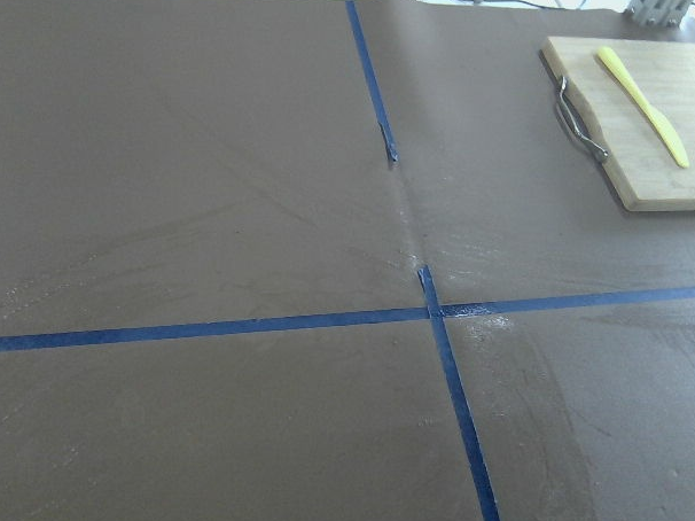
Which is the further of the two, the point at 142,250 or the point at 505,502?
the point at 142,250

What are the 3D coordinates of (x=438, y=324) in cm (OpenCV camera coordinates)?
(6.9, 4.8, 40.2)

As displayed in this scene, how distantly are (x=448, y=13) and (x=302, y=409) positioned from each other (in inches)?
19.80

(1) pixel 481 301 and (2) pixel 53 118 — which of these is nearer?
(1) pixel 481 301

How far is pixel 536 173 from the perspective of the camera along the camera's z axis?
0.506 metres

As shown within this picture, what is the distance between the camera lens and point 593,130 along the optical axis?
53.7cm

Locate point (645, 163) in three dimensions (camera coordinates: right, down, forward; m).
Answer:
(0.285, -0.093, 0.511)

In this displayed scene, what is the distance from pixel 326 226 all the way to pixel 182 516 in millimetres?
232

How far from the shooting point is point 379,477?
0.335 metres

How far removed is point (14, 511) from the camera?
0.296 meters

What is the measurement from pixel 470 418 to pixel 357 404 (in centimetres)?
7.9

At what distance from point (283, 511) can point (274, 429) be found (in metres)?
0.049

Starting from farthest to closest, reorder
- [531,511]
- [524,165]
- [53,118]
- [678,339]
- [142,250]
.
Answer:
1. [524,165]
2. [53,118]
3. [678,339]
4. [142,250]
5. [531,511]

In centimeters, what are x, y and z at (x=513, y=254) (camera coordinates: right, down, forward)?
(13.9, -0.5, 44.9)

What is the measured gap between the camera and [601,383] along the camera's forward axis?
39.4cm

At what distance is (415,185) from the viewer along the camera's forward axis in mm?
475

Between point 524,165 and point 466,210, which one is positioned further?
point 524,165

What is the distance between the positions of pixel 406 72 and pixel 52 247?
37.5cm

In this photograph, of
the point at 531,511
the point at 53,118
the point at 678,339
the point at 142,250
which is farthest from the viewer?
the point at 53,118

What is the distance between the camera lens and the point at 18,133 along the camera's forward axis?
1.451 ft

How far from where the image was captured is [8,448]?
313 millimetres

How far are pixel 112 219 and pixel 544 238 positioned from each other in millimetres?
355

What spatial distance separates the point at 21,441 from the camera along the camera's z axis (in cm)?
31.6
